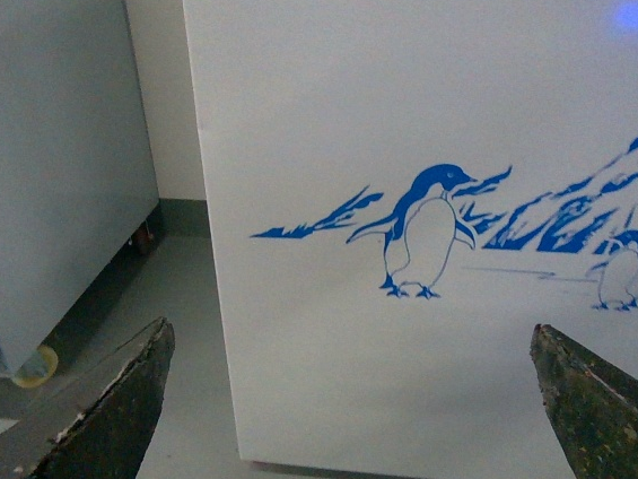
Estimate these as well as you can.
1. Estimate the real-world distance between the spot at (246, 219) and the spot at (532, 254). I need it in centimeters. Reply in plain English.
The straight-line distance between the spot at (246, 219) and the spot at (532, 254) is 23.1 centimeters.
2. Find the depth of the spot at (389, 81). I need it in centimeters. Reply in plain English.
The spot at (389, 81) is at a depth of 30.8 centimeters.
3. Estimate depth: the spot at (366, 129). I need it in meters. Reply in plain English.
From where the picture was taken, the spot at (366, 129) is about 0.325 meters away.
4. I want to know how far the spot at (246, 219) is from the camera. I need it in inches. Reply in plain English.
From where the picture was taken, the spot at (246, 219) is about 14.7 inches away.
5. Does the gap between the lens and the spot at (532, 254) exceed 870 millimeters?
No.
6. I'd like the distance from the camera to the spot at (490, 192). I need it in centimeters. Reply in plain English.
From the viewpoint of this photo, the spot at (490, 192) is 33.8 centimeters away.
